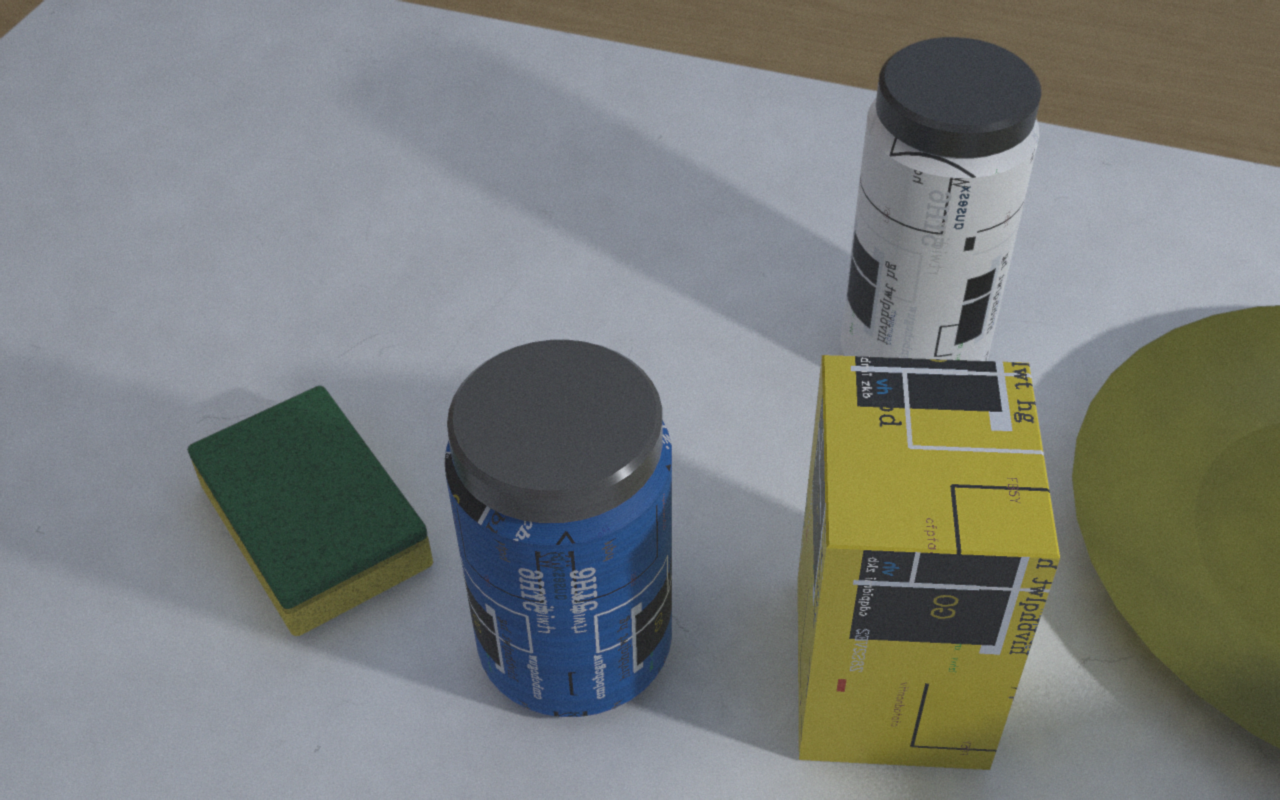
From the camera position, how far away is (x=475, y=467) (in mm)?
428

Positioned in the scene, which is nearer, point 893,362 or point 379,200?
point 893,362

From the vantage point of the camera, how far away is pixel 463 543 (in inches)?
18.16

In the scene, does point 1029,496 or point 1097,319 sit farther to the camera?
point 1097,319

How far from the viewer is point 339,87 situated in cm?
77.3

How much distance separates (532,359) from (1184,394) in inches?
11.52

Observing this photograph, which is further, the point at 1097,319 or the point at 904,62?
the point at 1097,319

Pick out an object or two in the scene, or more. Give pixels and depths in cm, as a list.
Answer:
- sponge (311,509): 54.7 cm

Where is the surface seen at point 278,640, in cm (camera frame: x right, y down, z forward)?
(-13.4, 8.9, 53.7)

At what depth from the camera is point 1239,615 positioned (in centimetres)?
53.2

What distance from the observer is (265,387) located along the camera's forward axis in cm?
62.4

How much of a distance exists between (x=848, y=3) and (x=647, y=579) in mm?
1594

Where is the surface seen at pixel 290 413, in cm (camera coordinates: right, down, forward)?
(-14.0, 0.5, 58.0)

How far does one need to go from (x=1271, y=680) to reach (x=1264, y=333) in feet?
0.558

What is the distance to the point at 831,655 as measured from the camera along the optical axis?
1.475 ft

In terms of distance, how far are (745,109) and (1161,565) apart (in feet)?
1.091

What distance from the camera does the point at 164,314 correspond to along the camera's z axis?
65.6cm

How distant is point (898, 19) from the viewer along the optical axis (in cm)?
189.7
